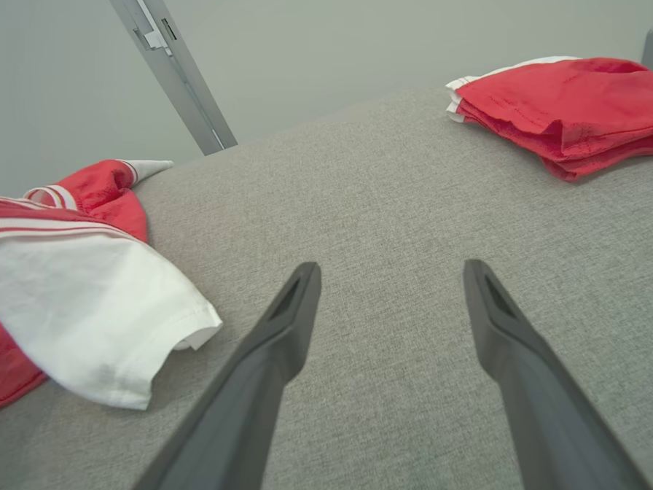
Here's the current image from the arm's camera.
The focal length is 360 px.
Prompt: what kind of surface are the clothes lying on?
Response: they're on a flat surface covered in grey woven-looking fabric.

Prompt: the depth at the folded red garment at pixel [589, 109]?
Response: 22.0 cm.

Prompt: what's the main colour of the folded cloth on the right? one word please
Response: red

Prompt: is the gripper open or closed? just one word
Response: open

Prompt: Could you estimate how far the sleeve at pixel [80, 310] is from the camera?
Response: 20.4 cm.

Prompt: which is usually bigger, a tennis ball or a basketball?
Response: a basketball is much bigger than a tennis ball.

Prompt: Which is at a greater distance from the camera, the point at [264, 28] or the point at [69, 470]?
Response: The point at [264, 28].

